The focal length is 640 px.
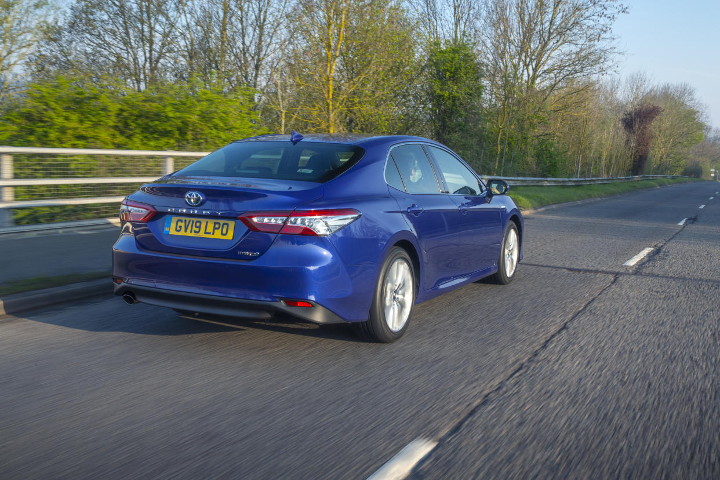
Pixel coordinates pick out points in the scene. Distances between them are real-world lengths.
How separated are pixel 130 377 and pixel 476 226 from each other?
3525mm

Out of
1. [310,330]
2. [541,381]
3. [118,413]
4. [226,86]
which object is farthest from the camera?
[226,86]

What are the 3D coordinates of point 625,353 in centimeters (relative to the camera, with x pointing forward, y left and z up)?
(458, -190, -81)

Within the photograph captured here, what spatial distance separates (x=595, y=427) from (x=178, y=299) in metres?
2.59

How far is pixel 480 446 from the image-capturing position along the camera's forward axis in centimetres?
296

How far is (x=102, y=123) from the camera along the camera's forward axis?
34.2ft

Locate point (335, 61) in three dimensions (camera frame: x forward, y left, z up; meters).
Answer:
(17.36, 0.65, 4.83)

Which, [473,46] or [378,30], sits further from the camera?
[473,46]

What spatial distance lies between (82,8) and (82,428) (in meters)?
25.2

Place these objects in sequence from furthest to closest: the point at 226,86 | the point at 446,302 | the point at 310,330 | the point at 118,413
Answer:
the point at 226,86
the point at 446,302
the point at 310,330
the point at 118,413

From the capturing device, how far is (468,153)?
107ft

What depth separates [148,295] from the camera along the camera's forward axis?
4.26m

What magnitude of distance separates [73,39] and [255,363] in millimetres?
24073

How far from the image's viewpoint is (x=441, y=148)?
6156 millimetres

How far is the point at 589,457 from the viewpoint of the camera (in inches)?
113

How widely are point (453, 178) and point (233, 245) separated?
2.73 meters

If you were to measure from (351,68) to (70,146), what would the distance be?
11.7 metres

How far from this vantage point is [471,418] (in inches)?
130

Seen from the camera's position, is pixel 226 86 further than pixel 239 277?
Yes

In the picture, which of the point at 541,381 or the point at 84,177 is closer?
the point at 541,381

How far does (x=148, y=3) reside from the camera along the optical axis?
83.7 ft

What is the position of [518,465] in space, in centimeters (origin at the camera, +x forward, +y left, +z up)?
(277, -69, -98)

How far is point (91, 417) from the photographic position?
3170 millimetres
